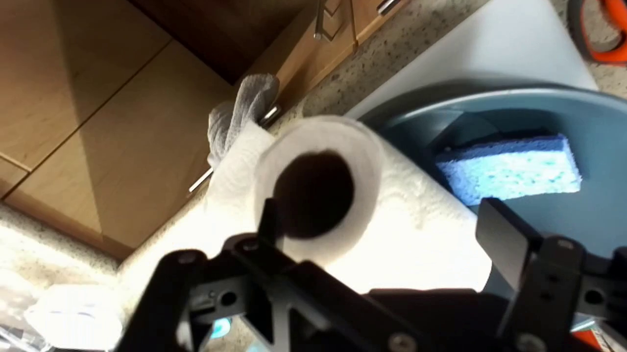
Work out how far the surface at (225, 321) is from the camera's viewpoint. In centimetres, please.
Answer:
about 60.6 centimetres
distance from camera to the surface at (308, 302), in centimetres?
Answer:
about 8.4 centimetres
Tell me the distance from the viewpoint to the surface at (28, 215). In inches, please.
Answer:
about 20.6 inches
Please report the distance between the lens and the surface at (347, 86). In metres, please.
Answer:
about 0.332 metres
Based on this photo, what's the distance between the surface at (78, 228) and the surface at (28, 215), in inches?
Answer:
about 2.7 inches
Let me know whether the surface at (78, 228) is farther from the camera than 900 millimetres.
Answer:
no
